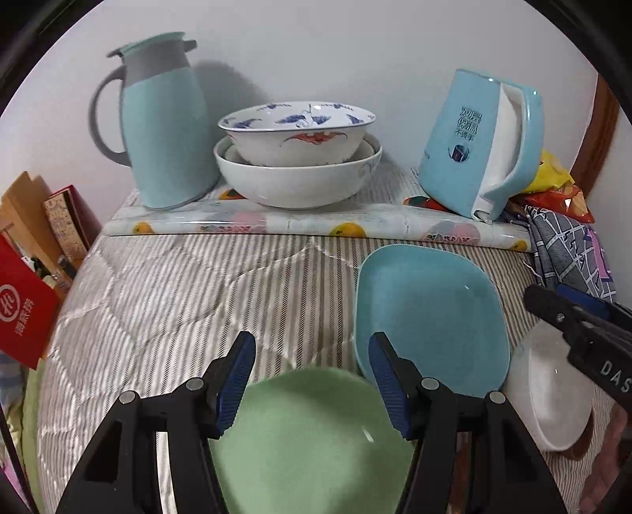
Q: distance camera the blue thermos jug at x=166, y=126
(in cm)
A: 20.5cm
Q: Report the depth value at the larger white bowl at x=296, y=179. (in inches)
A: 7.9in
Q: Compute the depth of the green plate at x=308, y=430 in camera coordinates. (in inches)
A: 5.4in
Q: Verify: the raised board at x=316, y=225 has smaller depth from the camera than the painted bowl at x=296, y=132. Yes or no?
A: No
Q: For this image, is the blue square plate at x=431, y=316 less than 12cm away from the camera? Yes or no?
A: No
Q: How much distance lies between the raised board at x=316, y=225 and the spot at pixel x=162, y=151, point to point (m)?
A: 0.210m
